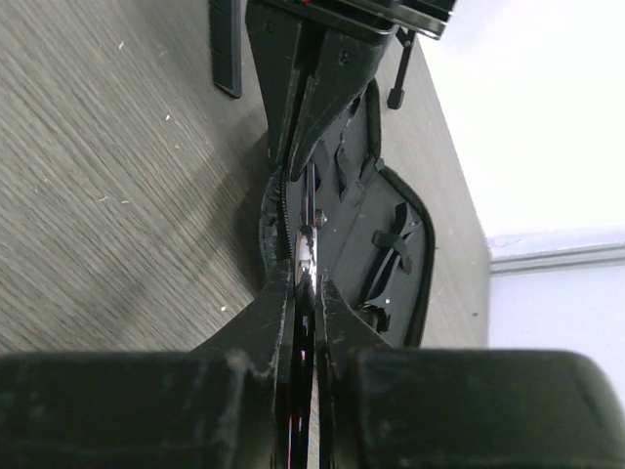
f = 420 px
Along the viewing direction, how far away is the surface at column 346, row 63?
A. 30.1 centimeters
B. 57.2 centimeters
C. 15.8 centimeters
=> C.
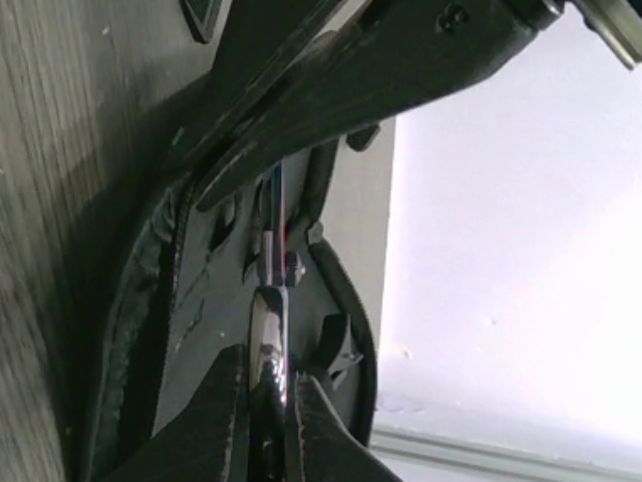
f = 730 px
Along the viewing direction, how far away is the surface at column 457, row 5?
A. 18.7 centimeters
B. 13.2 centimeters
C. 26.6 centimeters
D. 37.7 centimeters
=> B.
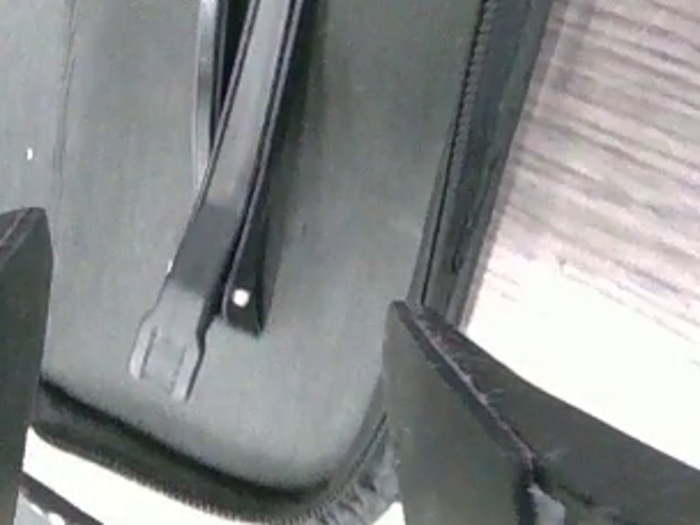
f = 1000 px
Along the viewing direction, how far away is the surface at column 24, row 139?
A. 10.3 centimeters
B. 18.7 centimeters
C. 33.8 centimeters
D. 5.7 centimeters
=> B.
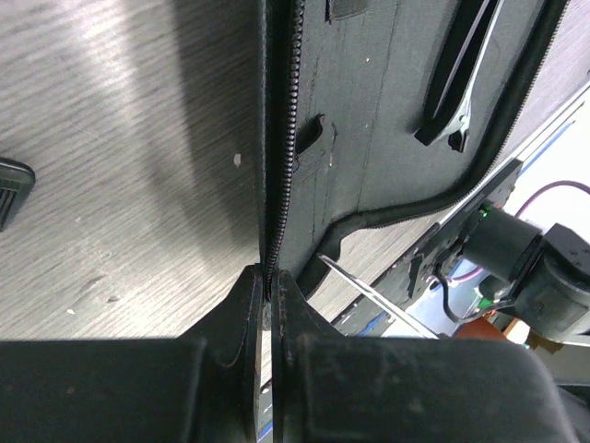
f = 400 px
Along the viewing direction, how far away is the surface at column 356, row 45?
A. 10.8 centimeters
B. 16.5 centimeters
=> B.
